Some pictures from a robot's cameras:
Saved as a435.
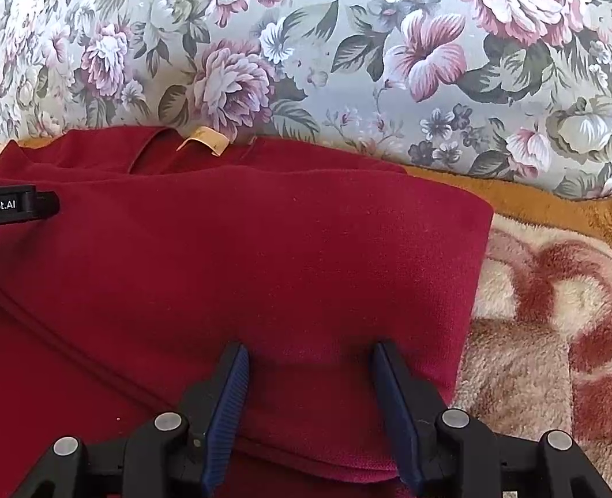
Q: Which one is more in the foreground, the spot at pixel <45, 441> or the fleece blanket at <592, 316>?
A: spot at pixel <45, 441>
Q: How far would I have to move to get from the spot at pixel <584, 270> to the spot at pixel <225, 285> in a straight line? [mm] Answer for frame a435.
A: 178
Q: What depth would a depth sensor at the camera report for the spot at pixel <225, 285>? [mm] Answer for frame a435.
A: 134
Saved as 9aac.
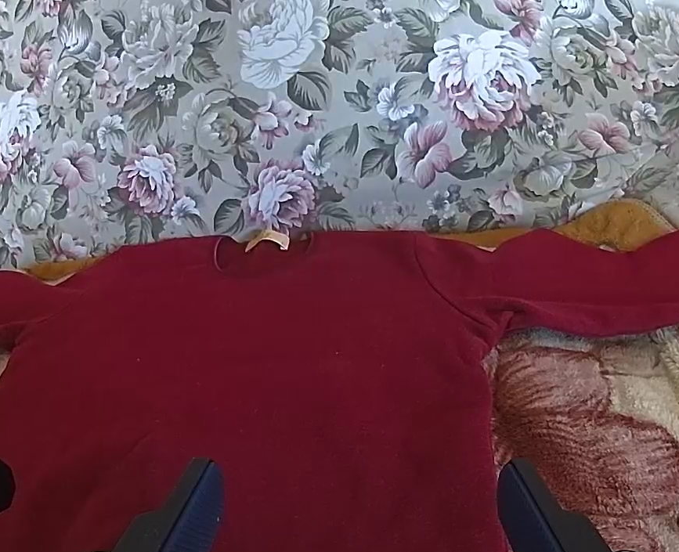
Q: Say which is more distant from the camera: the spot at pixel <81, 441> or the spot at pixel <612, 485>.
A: spot at pixel <81, 441>
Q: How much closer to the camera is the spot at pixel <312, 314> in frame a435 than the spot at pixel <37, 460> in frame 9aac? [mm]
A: 107
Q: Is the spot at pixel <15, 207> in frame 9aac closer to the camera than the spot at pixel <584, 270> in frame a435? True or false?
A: False.
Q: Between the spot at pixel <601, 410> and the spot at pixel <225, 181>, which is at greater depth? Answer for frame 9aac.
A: spot at pixel <225, 181>
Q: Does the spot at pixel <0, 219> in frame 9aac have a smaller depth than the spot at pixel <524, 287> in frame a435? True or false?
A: False.
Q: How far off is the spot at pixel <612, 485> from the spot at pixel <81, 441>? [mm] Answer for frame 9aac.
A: 288
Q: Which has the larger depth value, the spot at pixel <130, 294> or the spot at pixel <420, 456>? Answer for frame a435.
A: spot at pixel <130, 294>
